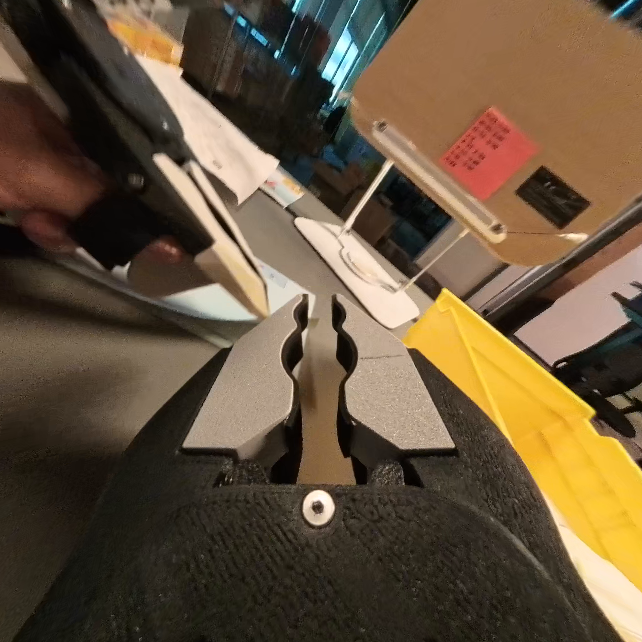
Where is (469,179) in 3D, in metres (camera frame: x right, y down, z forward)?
(0.185, -0.176, 0.334)

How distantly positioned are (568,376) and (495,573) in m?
2.76

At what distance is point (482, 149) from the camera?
1.072ft

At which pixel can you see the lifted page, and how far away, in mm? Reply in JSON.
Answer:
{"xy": [194, 305], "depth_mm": 194}

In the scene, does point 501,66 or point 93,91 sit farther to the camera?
point 501,66

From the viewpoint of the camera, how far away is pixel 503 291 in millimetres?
3649

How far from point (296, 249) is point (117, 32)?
1.115 ft

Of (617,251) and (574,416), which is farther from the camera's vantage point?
(617,251)

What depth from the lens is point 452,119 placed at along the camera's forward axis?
332 mm

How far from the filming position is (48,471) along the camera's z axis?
0.340 feet

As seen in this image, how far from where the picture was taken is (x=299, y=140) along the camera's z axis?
3.86m

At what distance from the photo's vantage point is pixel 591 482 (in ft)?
0.78

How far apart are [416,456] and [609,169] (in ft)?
1.40

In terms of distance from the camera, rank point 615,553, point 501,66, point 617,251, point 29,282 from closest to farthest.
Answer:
1. point 29,282
2. point 615,553
3. point 501,66
4. point 617,251

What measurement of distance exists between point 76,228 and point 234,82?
4.30 metres

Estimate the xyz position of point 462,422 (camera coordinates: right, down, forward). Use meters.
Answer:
(0.037, 0.026, 0.070)

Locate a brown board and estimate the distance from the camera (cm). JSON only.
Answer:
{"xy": [504, 87], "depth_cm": 31.5}

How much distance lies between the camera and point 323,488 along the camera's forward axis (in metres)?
0.05

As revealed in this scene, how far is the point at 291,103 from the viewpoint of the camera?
10.465 feet
